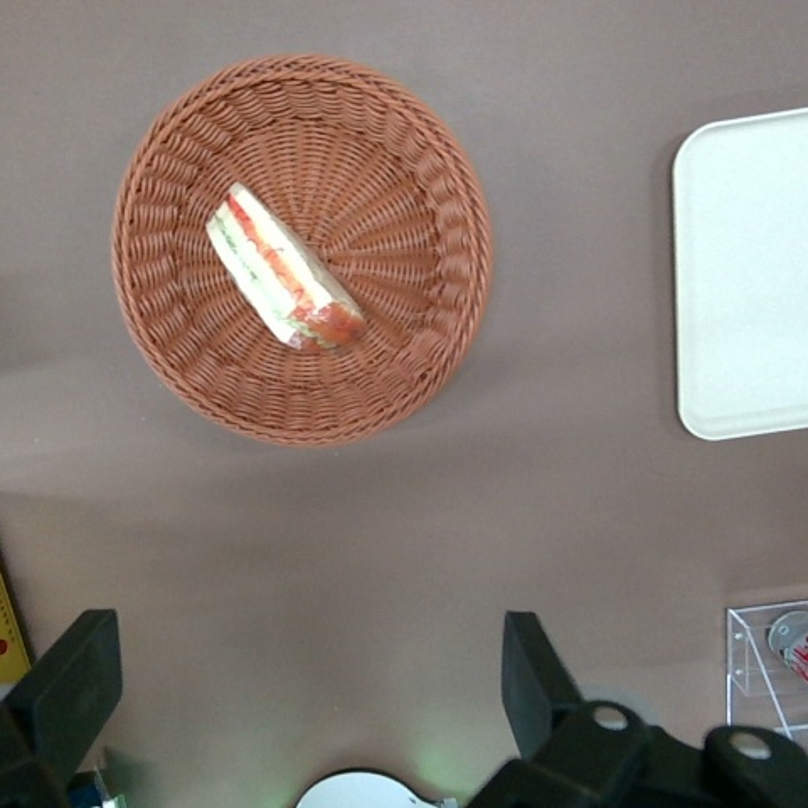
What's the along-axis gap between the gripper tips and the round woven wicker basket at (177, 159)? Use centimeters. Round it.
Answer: Approx. 38 cm.
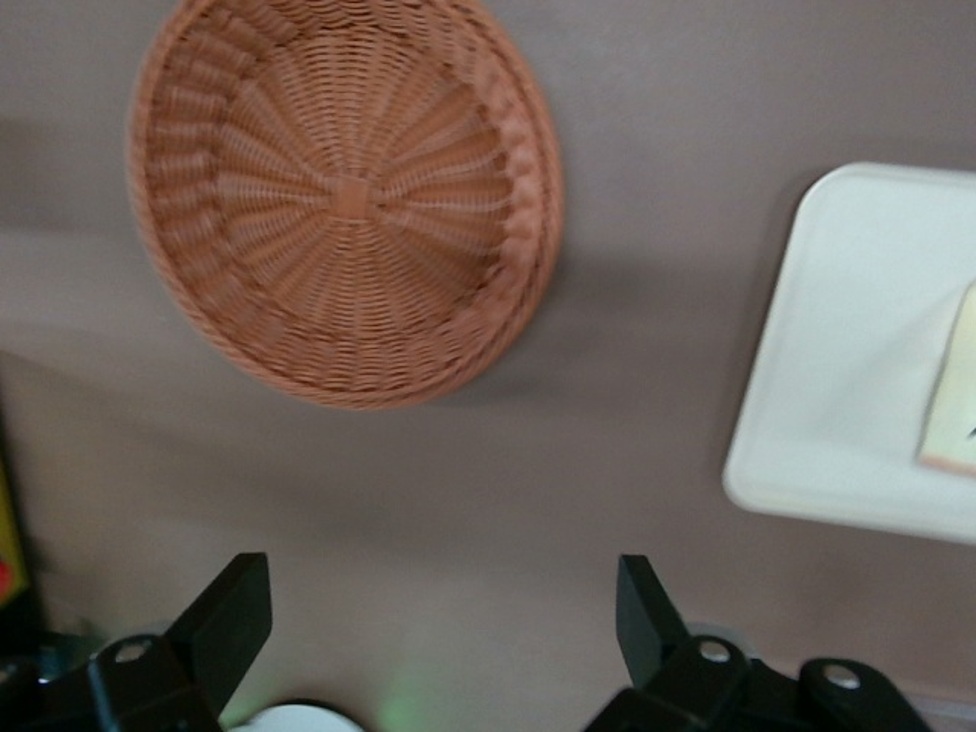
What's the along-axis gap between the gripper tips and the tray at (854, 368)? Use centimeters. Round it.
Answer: Approx. 28 cm.
